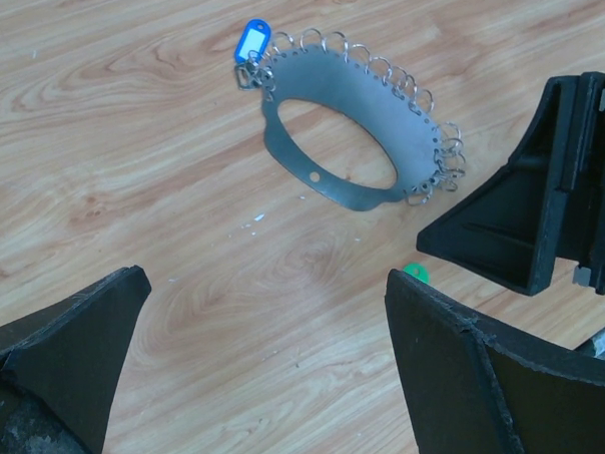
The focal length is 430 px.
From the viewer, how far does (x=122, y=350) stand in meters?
0.131

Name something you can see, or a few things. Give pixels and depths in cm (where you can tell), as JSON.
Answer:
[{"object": "keyring", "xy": [363, 82]}, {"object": "blue tag", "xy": [252, 40], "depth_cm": 36.0}]

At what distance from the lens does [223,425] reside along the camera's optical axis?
0.955ft

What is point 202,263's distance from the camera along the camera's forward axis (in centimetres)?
31.3

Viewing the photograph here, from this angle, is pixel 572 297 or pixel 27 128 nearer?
pixel 27 128

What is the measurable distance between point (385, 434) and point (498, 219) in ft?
0.583

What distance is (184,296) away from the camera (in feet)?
1.000

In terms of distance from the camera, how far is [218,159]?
0.334 meters

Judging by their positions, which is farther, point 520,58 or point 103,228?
point 520,58

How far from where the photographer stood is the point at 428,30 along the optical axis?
16.06 inches

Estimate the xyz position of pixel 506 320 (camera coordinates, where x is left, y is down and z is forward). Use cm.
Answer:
(-16.1, 7.4, 35.8)

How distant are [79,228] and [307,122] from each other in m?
0.195

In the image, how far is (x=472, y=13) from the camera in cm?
42.4

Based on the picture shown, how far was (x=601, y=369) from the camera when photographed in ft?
0.250

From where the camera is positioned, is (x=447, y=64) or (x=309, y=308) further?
(x=447, y=64)

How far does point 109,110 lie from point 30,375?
29.2 cm

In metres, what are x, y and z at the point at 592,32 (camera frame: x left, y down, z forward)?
(-0.285, -0.192, 0.451)

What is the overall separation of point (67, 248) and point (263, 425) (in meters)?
0.186
